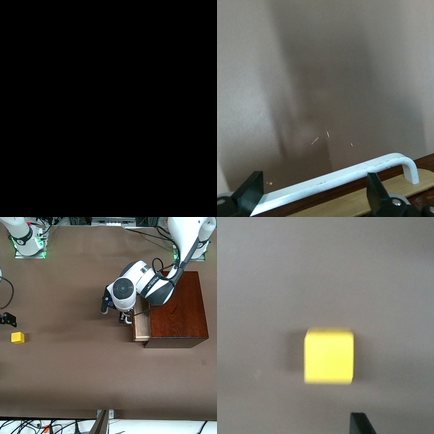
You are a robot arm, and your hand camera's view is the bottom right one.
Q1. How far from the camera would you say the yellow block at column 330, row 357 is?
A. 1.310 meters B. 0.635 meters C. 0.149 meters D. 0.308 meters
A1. D. 0.308 meters

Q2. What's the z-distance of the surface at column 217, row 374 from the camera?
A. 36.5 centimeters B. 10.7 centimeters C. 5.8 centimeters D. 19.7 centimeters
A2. A. 36.5 centimeters

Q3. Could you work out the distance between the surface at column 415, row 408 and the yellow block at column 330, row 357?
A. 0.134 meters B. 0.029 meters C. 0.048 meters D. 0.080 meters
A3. A. 0.134 meters

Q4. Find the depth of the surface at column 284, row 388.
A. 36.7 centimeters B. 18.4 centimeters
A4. A. 36.7 centimeters

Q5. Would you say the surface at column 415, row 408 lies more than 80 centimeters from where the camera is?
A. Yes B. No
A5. B. No

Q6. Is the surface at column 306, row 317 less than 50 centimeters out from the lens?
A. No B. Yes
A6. B. Yes

